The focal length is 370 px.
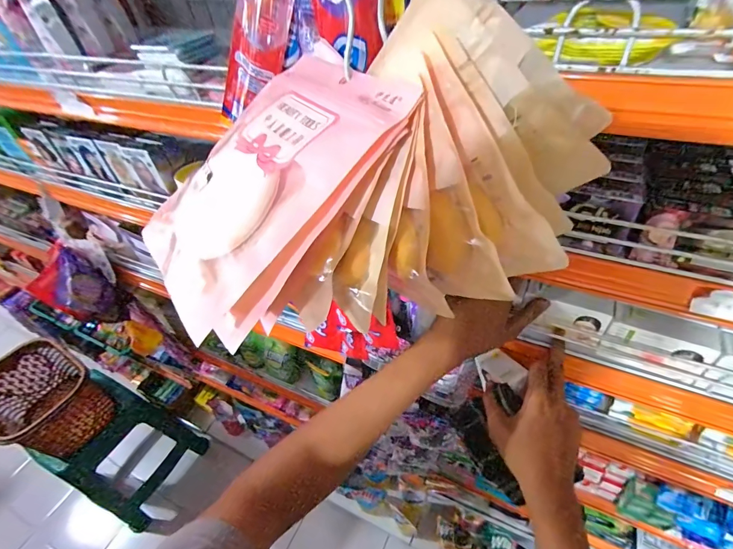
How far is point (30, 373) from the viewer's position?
3.864ft

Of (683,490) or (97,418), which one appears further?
(97,418)

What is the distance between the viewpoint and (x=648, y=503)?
0.522 metres

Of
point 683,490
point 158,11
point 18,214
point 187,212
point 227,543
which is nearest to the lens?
point 187,212

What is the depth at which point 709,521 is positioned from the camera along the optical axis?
19.52 inches

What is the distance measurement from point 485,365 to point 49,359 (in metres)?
1.406

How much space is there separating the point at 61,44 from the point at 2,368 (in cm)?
112.8

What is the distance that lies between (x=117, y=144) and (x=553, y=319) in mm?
682

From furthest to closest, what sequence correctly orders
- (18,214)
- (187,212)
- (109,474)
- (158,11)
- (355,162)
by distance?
(109,474), (18,214), (158,11), (187,212), (355,162)

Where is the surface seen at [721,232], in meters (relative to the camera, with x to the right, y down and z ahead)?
(0.274, -0.032, 0.283)

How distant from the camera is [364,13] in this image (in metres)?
0.237

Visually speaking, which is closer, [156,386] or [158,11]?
[158,11]

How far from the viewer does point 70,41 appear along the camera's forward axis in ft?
1.788

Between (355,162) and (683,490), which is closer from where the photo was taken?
(355,162)

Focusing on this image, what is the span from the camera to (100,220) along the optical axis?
889mm

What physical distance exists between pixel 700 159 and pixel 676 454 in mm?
388

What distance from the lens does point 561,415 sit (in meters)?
0.369

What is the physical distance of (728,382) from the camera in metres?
0.363

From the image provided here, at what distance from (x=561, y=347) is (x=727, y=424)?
217 mm

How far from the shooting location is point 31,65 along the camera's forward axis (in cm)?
56.5

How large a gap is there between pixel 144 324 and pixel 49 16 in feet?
2.377

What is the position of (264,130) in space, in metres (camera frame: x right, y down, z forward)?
(-0.060, -0.084, 0.223)

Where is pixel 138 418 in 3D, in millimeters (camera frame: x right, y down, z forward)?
(-748, 478, 1204)
